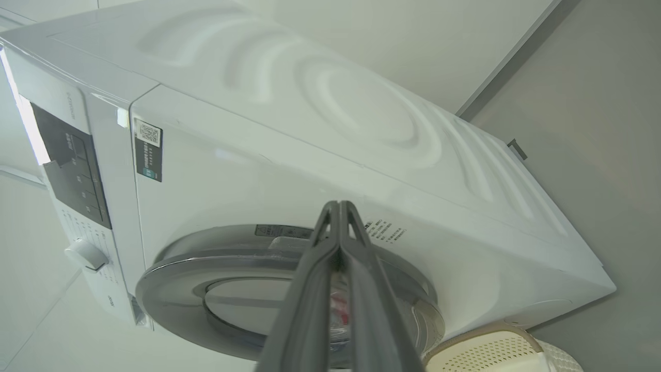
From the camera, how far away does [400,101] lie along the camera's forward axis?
1.741 feet

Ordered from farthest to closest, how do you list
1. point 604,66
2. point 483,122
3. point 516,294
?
point 483,122
point 604,66
point 516,294

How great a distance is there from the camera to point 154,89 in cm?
21.9

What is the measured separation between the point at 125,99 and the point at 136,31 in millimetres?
109

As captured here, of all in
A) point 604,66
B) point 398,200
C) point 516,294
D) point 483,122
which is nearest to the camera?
point 398,200

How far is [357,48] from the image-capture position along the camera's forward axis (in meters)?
0.700

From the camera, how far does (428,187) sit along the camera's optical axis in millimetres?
329

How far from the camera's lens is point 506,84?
82.0 cm

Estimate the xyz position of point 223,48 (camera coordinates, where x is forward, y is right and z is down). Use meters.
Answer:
(0.303, -0.128, -0.188)

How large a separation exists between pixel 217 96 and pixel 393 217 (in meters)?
0.219

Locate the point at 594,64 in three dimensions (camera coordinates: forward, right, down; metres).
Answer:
(0.572, 0.630, -0.334)

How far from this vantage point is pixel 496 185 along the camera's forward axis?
0.459 meters

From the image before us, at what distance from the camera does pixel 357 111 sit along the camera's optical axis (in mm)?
373

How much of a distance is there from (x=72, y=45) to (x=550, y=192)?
0.803m

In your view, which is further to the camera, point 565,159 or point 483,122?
point 483,122

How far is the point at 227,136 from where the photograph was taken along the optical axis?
0.224 meters

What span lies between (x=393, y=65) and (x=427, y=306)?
0.658 m

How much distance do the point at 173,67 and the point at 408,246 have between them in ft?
1.044

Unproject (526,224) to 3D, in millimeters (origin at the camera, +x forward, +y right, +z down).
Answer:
(403, 315, 31)

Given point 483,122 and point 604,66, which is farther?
point 483,122

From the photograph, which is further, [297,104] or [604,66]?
[604,66]

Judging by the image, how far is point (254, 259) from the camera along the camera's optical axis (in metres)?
0.266

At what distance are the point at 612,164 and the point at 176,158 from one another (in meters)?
0.730
